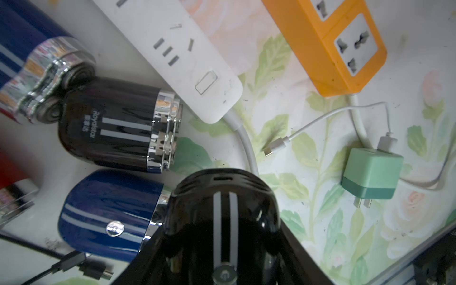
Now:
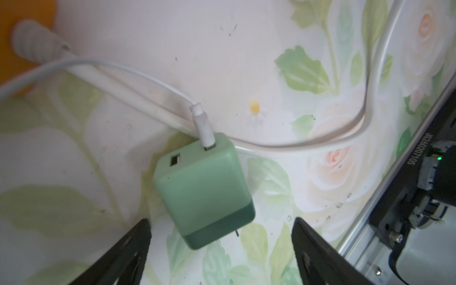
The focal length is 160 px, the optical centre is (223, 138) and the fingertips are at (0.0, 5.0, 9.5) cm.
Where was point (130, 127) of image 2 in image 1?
[344, 128]
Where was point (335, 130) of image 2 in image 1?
[419, 182]
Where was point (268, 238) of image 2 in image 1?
[362, 227]
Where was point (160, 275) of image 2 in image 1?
[315, 209]
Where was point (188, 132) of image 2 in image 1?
[364, 142]
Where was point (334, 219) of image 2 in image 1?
[397, 242]
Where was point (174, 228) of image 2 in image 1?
[332, 188]
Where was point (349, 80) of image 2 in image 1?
[436, 157]
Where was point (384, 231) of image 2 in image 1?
[424, 274]
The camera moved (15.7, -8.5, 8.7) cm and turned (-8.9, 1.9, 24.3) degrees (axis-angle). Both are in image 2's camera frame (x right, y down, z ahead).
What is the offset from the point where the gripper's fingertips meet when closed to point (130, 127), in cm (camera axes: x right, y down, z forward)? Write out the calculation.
In image 1: (344, 128)
Lens distortion: small
Corrected for the turn = (344, 128) rotated by (8.9, -1.9, -24.3) degrees = (321, 54)
Shift in x = 321 - 130 = 191 px
Pixels from centre = 321 - 223 = 98 px
Depth = (focal length × move right - pixels from centre × move ahead) / shift = (160 × 15.7 - 98 × 8.7) / 191 = (2512 - 852.6) / 191 = 1659.4 / 191 = 8.7 cm
Right of the camera = (x - centre x) × depth / focal length = (130 - 223) × 8.7 / 160 = -5.1 cm
Down from the camera = (y - centre y) × depth / focal length = (127 - 138) × 8.7 / 160 = -0.6 cm
From the fingertips = (right, down, depth) - fingertips = (-5.1, -0.6, 8.7) - (0.0, 5.0, 9.5) = (-5.1, -5.6, -0.8) cm
Between the fingers? no
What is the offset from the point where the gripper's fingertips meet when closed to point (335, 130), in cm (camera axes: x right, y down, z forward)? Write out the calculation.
In image 1: (419, 182)
Lens distortion: small
Corrected for the turn = (419, 182) rotated by (8.9, -1.9, -24.3) degrees = (404, 76)
Shift in x = 404 - 335 = 69 px
Pixels from centre = 404 - 223 = 181 px
Depth = (focal length × move right - pixels from centre × move ahead) / shift = (160 × 15.7 - 181 × 8.7) / 69 = (2512 - 1574.7) / 69 = 937.3 / 69 = 13.6 cm
Right of the camera = (x - centre x) × depth / focal length = (335 - 223) × 13.6 / 160 = 9.5 cm
Down from the camera = (y - centre y) × depth / focal length = (130 - 138) × 13.6 / 160 = -0.7 cm
From the fingertips = (right, down, depth) - fingertips = (9.5, -0.7, 13.6) - (0.0, 5.0, 9.5) = (9.5, -5.7, 4.1) cm
Between the fingers? no
